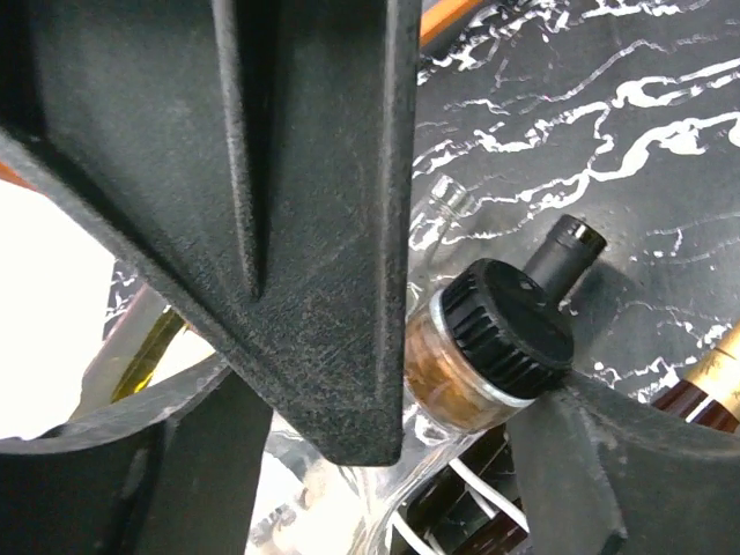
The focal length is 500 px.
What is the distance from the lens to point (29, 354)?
57.4 cm

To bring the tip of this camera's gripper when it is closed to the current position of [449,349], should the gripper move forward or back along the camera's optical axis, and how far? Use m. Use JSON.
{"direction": "back", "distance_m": 0.057}

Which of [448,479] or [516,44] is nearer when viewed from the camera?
[448,479]

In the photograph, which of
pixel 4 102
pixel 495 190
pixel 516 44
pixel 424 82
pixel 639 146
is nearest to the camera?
pixel 4 102

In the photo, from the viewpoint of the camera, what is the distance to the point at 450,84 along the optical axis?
402 mm

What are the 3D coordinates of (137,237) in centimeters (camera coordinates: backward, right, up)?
(-7.5, -3.4, 0.6)

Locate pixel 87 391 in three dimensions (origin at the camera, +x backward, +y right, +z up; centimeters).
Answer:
(-24.6, -13.6, -5.5)

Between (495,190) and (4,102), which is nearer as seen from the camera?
(4,102)

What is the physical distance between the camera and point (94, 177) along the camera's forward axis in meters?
0.075

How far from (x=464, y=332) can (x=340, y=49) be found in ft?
0.167

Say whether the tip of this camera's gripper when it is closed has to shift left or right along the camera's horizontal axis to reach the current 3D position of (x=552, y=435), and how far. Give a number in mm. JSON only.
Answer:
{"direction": "right", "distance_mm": 21}

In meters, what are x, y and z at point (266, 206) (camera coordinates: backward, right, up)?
(-0.075, -0.015, 0.011)

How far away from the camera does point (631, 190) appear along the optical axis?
29.6cm

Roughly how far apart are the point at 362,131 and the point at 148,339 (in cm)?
20.1

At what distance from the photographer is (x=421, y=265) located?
1.218 feet

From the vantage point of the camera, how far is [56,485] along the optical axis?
46mm

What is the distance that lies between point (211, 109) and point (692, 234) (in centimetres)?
28.4

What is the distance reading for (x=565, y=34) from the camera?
35.2 centimetres

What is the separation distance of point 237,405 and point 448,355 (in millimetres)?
39

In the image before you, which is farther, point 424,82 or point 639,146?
point 424,82

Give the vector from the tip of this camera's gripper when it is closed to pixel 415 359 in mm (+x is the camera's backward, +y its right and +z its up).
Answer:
(51, 3, 3)

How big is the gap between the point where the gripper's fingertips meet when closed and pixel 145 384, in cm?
14.4

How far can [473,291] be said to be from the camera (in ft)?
0.300

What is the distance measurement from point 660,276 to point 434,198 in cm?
16.9

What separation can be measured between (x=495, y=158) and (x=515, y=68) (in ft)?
0.242

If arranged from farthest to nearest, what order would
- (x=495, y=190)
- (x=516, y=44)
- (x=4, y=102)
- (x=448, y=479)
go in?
(x=516, y=44) > (x=495, y=190) > (x=448, y=479) > (x=4, y=102)

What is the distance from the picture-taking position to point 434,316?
96 mm
